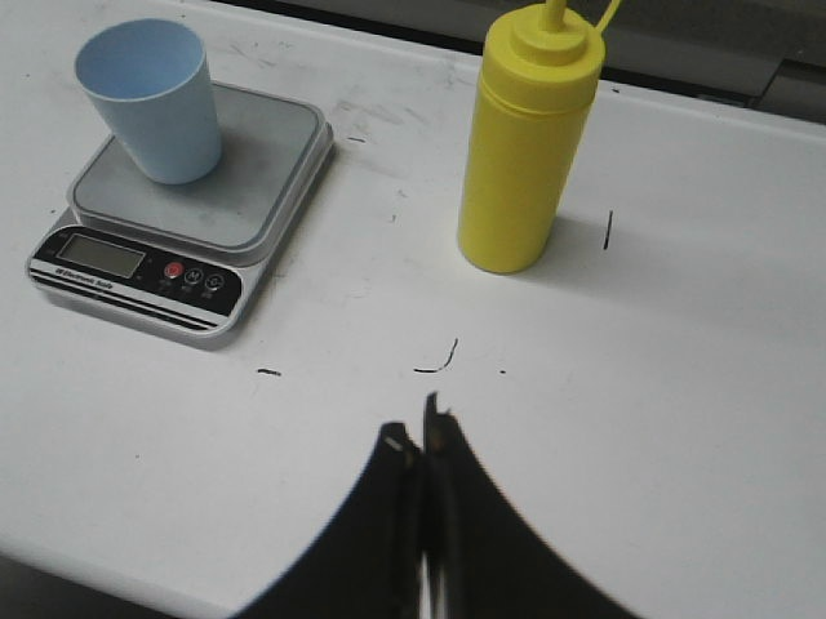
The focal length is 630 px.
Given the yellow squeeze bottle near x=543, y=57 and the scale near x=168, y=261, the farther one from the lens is the scale.
